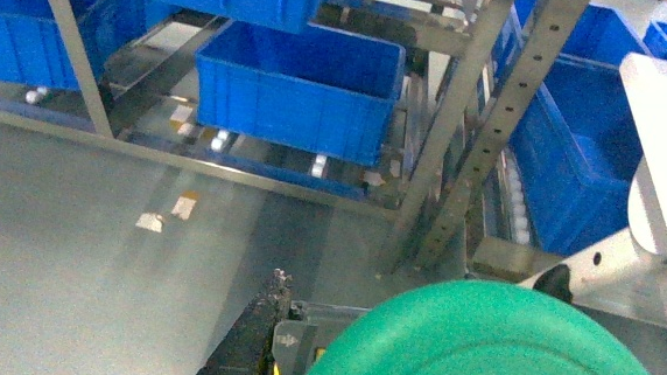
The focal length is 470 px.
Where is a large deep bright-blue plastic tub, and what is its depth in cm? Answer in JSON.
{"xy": [317, 89], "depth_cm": 93.3}
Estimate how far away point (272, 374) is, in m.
0.079
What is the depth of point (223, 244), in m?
1.142
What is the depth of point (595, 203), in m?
0.703
